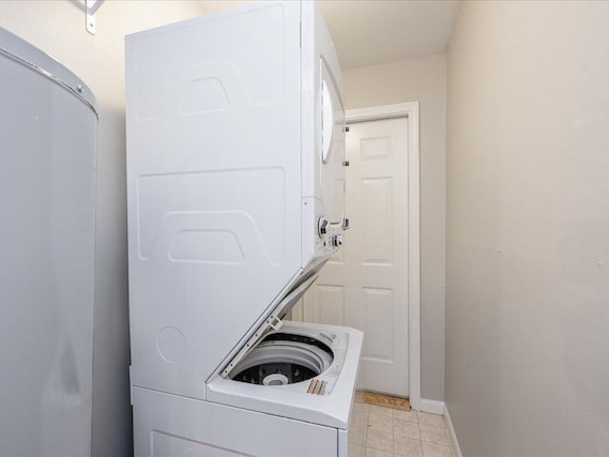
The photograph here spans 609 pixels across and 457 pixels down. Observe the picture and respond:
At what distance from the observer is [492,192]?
1.45 metres

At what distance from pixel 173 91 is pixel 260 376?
4.86 ft

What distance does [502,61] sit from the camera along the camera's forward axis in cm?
132

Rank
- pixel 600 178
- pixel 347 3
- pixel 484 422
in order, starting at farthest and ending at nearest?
pixel 347 3
pixel 484 422
pixel 600 178

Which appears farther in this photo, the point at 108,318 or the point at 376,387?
the point at 376,387

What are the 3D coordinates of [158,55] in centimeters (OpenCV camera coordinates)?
(-58, -69, 114)

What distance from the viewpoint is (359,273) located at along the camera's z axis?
2840mm

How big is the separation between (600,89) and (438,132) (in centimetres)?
191

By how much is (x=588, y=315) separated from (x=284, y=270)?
0.84 meters

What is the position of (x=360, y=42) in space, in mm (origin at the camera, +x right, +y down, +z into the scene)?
(438, -1491, 2354)

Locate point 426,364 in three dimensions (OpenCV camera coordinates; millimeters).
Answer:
(1060, 1190, 2599)

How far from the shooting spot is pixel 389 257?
2.76 meters

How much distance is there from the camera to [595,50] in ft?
2.50

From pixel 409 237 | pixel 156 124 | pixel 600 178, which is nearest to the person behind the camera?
pixel 600 178

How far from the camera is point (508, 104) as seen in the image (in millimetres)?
1267

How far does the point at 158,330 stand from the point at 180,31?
119cm

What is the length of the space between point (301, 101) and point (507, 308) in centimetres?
119

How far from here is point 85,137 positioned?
582mm

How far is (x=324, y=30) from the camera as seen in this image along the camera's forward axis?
3.73ft

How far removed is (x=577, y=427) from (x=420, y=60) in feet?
8.74

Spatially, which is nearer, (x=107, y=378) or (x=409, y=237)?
(x=107, y=378)

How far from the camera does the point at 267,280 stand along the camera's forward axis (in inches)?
40.5

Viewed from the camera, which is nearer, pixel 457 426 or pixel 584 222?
pixel 584 222
